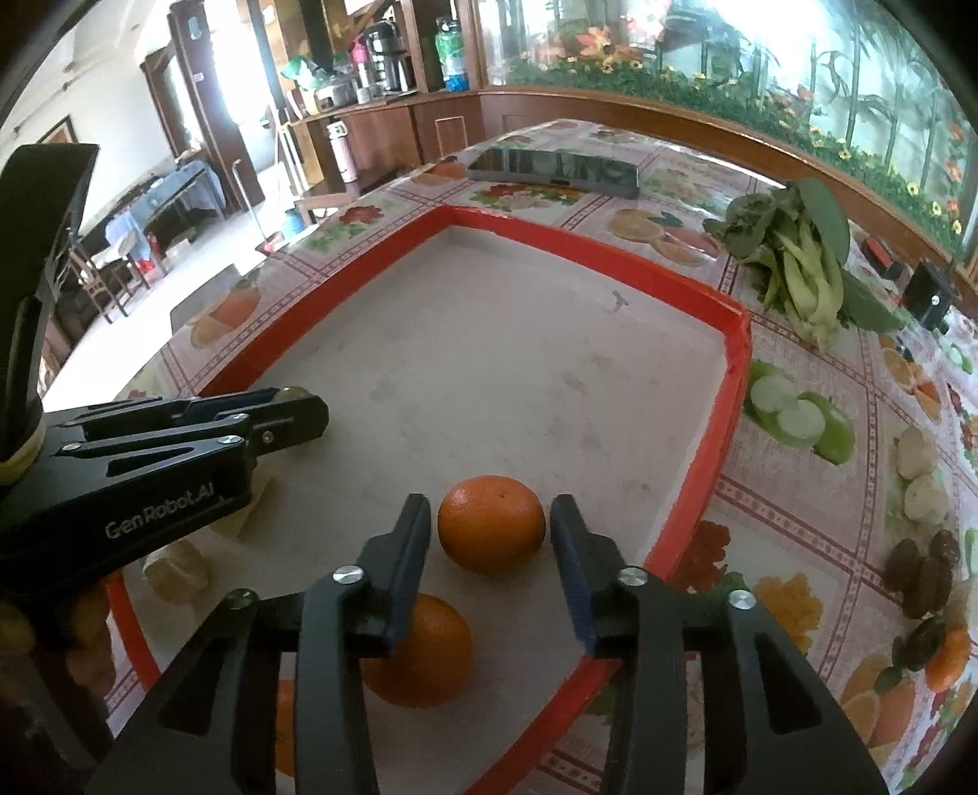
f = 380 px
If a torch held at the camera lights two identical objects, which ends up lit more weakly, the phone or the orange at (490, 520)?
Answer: the phone
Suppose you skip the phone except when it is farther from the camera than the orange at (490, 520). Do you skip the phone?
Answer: no
